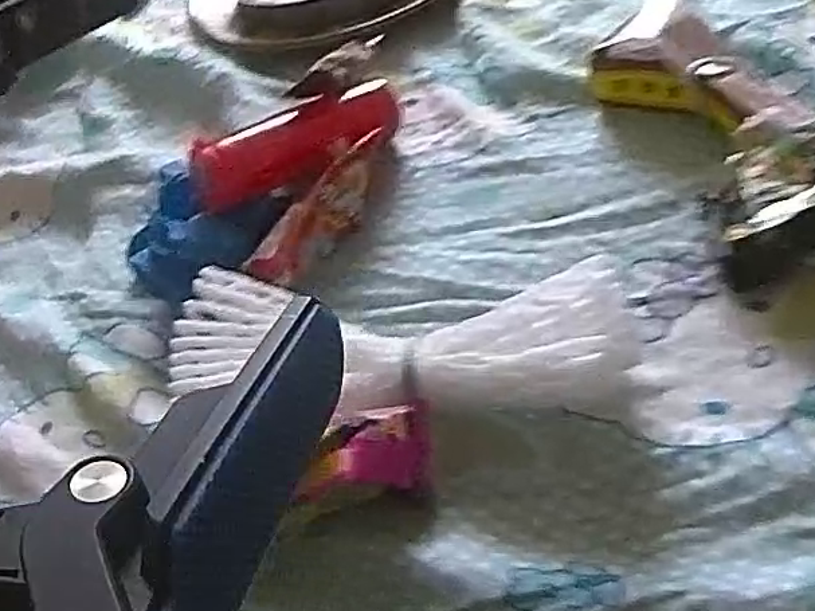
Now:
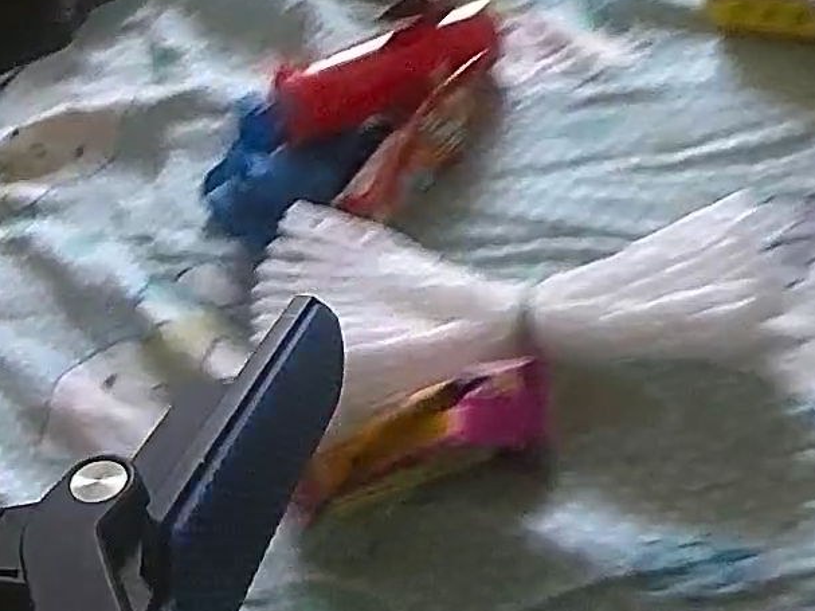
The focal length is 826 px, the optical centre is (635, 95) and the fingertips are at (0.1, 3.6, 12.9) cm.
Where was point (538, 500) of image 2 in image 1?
[422, 532]
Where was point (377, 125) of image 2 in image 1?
[283, 195]
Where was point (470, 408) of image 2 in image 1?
[358, 449]
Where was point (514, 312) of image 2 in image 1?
[400, 364]
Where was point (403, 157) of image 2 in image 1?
[305, 225]
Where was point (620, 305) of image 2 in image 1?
[492, 357]
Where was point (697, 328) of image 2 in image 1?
[556, 378]
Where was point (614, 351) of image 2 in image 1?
[486, 399]
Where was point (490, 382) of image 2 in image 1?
[377, 426]
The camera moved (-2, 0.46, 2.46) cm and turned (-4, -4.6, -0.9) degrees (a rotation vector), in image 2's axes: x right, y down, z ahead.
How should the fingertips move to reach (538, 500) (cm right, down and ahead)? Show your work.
Same point in image 1: (422, 532)
Lens distortion: too large to triangulate
Depth by eye ≈ 18.7 cm
Right of the camera ≈ -2.4 cm
Down from the camera ≈ 10.1 cm
From the fingertips = (right, down, depth) − fingertips = (-2.4, 10.1, 18.7) − (0.1, 3.6, 12.9) = (-2.5, 6.5, 5.8) cm
Between the fingers? no
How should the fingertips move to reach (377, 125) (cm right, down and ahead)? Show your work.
Same point in image 1: (283, 195)
Lens distortion: too large to triangulate
Depth by eye ≈ 28.4 cm
Right of the camera ≈ -9.2 cm
Down from the camera ≈ 1.1 cm
From the fingertips = (right, down, depth) − fingertips = (-9.2, 1.1, 28.4) − (0.1, 3.6, 12.9) = (-9.3, -2.5, 15.5) cm
Between the fingers? no
